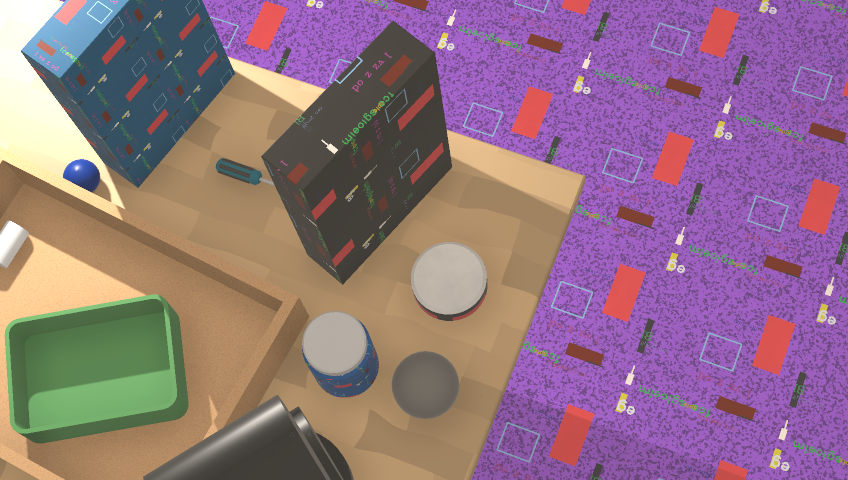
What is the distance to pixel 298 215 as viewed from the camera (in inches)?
58.56

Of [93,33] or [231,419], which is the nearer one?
[93,33]

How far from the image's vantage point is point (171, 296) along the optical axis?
1648 mm

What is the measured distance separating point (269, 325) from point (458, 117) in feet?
3.569

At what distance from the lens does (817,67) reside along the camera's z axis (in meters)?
2.548

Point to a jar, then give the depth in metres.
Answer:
(340, 354), 1.501 metres

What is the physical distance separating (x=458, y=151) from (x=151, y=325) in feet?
1.336

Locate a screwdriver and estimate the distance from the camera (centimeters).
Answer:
(240, 172), 167.6 centimeters

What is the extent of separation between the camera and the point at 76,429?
5.146 feet

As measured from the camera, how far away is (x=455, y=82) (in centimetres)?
259.2

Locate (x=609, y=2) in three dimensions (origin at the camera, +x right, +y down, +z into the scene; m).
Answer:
(0.339, -0.434, 2.622)

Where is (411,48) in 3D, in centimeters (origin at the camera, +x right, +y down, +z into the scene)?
(-1.2, -18.7, 140.3)

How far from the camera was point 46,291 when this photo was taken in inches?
65.41

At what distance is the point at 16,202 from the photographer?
1.702 meters

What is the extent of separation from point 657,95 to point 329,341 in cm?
122.1

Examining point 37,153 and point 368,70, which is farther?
point 37,153

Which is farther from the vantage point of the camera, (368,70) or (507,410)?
(507,410)

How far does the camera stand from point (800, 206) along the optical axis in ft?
8.084

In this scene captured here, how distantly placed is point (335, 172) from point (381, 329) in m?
0.279
